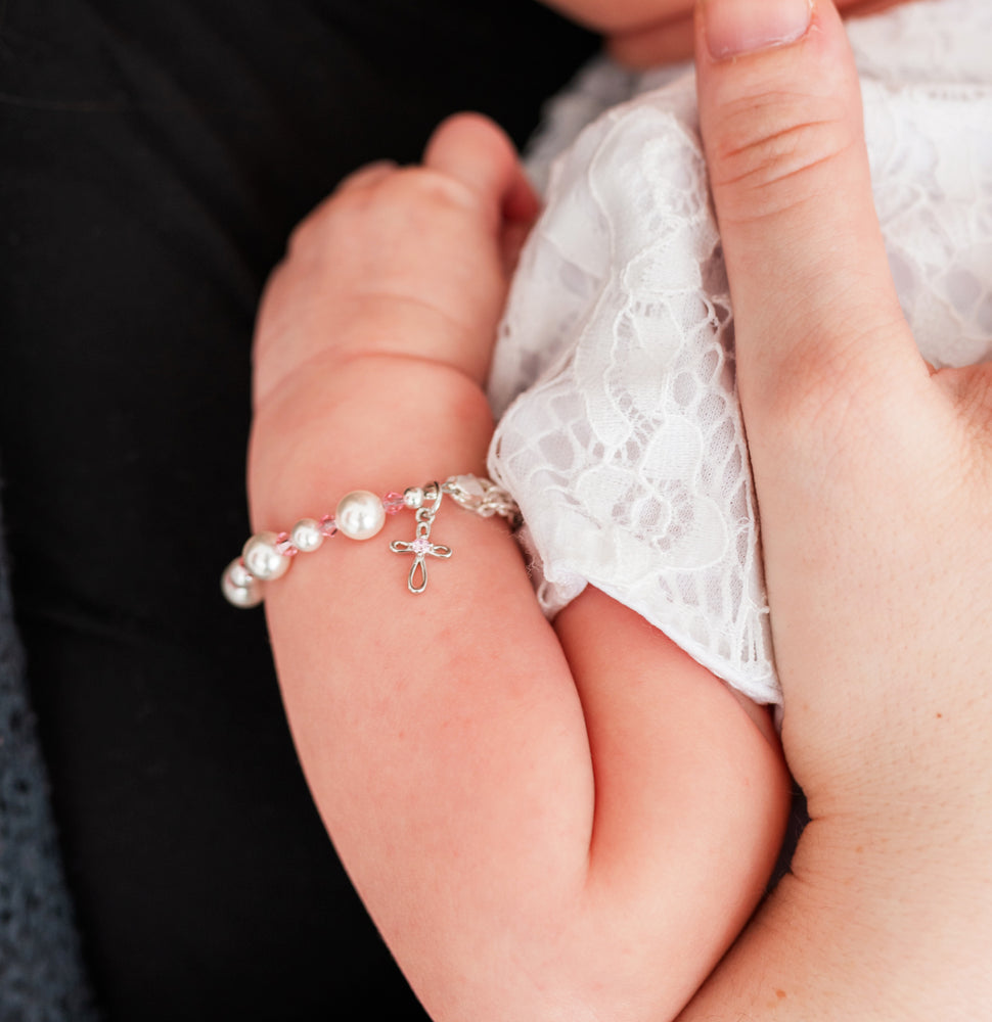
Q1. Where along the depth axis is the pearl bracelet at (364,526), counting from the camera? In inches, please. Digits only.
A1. 6

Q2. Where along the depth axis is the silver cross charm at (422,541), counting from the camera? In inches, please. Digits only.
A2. 7

